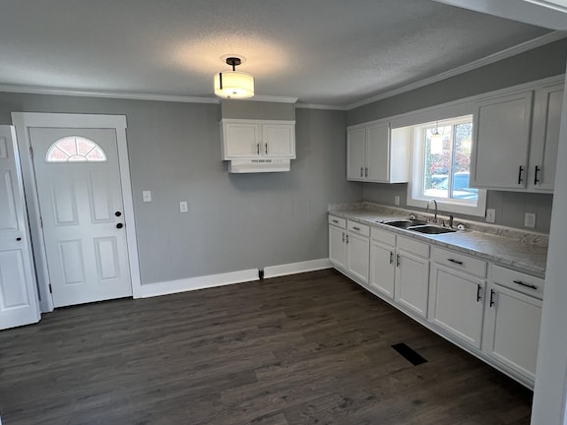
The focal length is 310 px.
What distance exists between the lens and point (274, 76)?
2.91 meters

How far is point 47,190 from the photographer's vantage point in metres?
3.45

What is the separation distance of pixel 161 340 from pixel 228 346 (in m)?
0.66

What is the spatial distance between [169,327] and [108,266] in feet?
4.06

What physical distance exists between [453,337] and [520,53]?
7.70 ft

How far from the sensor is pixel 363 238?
371cm

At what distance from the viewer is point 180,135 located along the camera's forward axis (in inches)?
149

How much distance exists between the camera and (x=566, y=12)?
125 cm

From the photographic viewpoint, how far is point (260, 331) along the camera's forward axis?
3.00m

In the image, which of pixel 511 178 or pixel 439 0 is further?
pixel 511 178

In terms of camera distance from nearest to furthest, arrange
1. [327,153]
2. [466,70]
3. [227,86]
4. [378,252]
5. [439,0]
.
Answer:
1. [439,0]
2. [227,86]
3. [466,70]
4. [378,252]
5. [327,153]

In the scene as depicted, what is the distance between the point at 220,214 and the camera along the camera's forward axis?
4.07 m

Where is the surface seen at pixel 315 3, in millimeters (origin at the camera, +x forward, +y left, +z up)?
(1624, -173, 1128)

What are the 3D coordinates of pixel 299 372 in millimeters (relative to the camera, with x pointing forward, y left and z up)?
(2388, -127, -1233)

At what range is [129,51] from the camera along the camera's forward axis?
2.26 meters

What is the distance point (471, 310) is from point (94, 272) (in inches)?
156

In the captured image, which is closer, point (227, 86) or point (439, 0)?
point (439, 0)

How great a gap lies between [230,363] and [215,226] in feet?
6.31

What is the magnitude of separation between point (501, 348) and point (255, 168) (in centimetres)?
296

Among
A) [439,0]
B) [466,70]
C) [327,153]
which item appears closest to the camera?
[439,0]

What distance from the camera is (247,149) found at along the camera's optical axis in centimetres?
376

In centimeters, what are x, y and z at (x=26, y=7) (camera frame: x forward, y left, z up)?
(164, 137, 109)

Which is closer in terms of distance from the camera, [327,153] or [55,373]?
[55,373]
